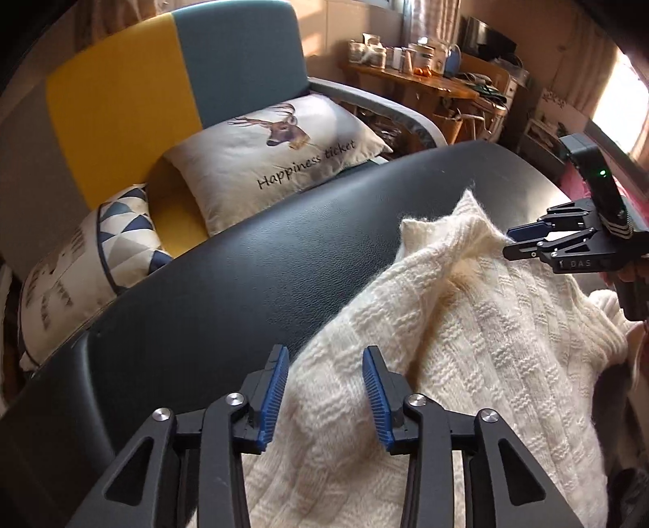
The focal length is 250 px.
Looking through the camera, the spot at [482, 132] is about 1124 mm away.
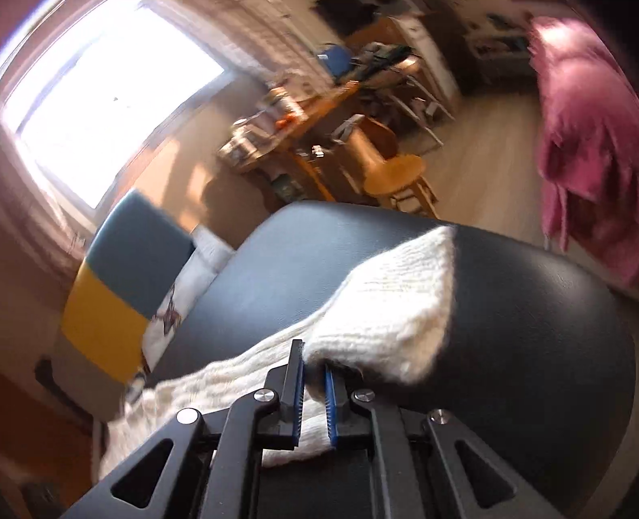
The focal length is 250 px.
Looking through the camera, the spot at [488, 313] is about 126 mm away.
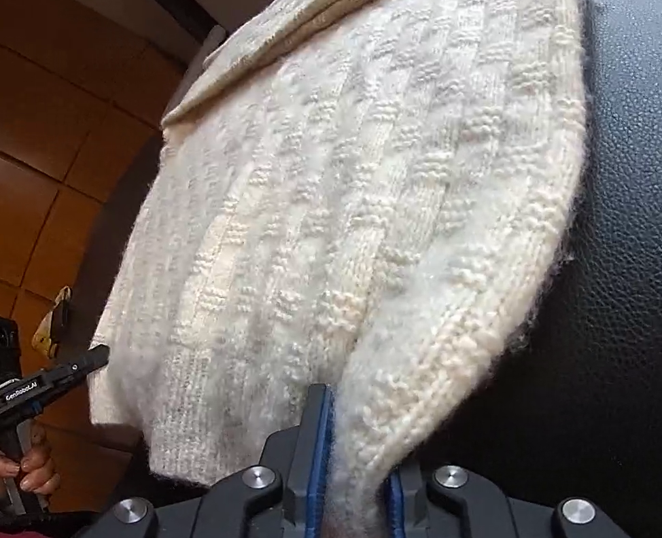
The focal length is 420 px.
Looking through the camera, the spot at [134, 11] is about 1351 mm away.
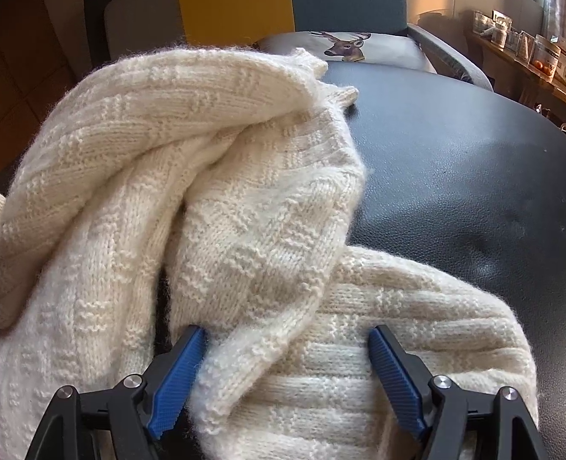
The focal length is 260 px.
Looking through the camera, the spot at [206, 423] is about 76 mm away.
